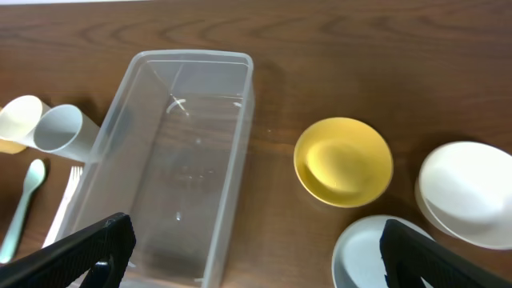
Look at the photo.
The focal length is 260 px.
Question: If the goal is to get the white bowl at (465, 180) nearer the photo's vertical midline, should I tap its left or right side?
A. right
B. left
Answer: A. right

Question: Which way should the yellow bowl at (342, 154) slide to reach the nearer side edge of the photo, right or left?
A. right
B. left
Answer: A. right

